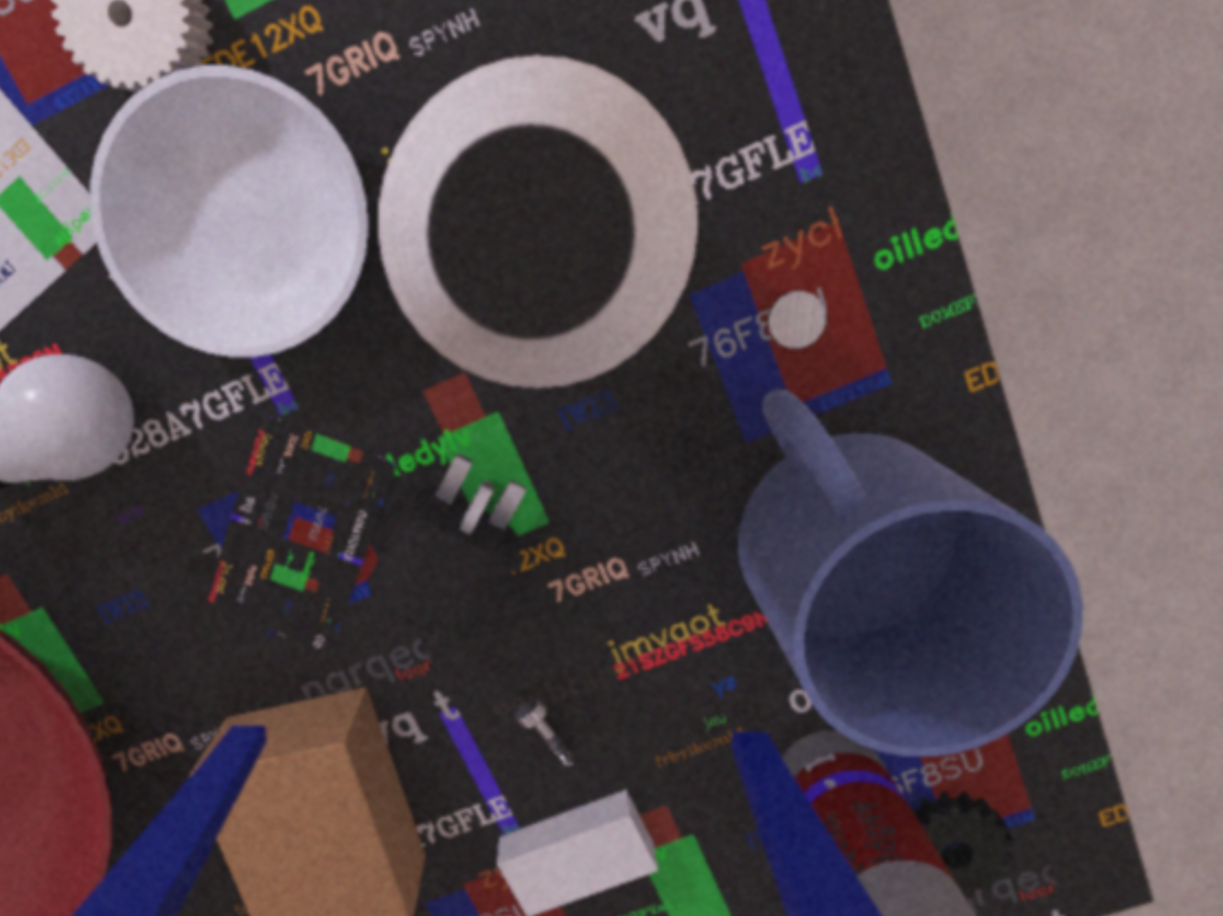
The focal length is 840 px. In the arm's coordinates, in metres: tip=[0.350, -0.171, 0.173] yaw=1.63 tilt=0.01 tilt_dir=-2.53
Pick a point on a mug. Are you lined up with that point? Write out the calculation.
Mug: at (906, 599)
Spot straight below the gripper: (523, 491)
Error right in the image ≈ 0.148 m
Error up in the image ≈ -0.043 m
Image right, in the arm's axes = (cos(yaw), sin(yaw)) = (cos(1.63), sin(1.63)) = (-0.059, 0.998)
Image up, in the arm's axes = (-sin(yaw), cos(yaw)) = (-0.998, -0.059)
Move = error right · image right + error up · image up = 0.148 · (-0.059, 0.998) + (-0.043) · (-0.998, -0.059) = (0.034, 0.150) m
Target = tip + move = (0.350, -0.171) + (0.034, 0.150) = (0.384, -0.021) m
Length of the move = √(0.034² + 0.150²) = 0.154 m
Lined up (within 0.02 m)? 0.154 ≥ 0.02, so no
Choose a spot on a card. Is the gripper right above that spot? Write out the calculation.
Card: at (299, 533)
Spot straight below the gripper: (523, 491)
Error right in the image ≈ -0.088 m
Error up in the image ≈ -0.018 m
Image right, in the arm's axes = (cos(yaw), sin(yaw)) = (cos(1.63), sin(1.63)) = (-0.059, 0.998)
Image up, in the arm's axes = (-sin(yaw), cos(yaw)) = (-0.998, -0.059)
Move = error right · image right + error up · image up = -0.088 · (-0.059, 0.998) + (-0.018) · (-0.998, -0.059) = (0.023, -0.087) m
Target = tip + move = (0.350, -0.171) + (0.023, -0.087) = (0.373, -0.258) m
Length of the move = √(0.023² + (-0.087)²) = 0.090 m
Lined up (within 0.02 m)? 0.090 ≥ 0.02, so no
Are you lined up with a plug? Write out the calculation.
Plug: at (448, 557)
Spot straight below the gripper: (523, 491)
Error right in the image ≈ -0.025 m
Error up in the image ≈ -0.010 m
Image right, in the arm's axes = (cos(yaw), sin(yaw)) = (cos(1.63), sin(1.63)) = (-0.059, 0.998)
Image up, in the arm's axes = (-sin(yaw), cos(yaw)) = (-0.998, -0.059)
Move = error right · image right + error up · image up = -0.025 · (-0.059, 0.998) + (-0.010) · (-0.998, -0.059) = (0.011, -0.024) m
Target = tip + move = (0.350, -0.171) + (0.011, -0.024) = (0.361, -0.195) m
Length of the move = √(0.011² + (-0.024)²) = 0.026 m
Lined up (within 0.02 m)? 0.026 ≥ 0.02, so no
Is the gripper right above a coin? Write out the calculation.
Coin: at (796, 318)
Spot straight below the gripper: (523, 491)
Error right in the image ≈ 0.098 m
Error up in the image ≈ 0.065 m
Image right, in the arm's axes = (cos(yaw), sin(yaw)) = (cos(1.63), sin(1.63)) = (-0.059, 0.998)
Image up, in the arm's axes = (-sin(yaw), cos(yaw)) = (-0.998, -0.059)
Move = error right · image right + error up · image up = 0.098 · (-0.059, 0.998) + 0.065 · (-0.998, -0.059) = (-0.071, 0.094) m
Target = tip + move = (0.350, -0.171) + (-0.071, 0.094) = (0.279, -0.077) m
Length of the move = √((-0.071)² + 0.094²) = 0.118 m
Lined up (within 0.02 m)? 0.118 ≥ 0.02, so no
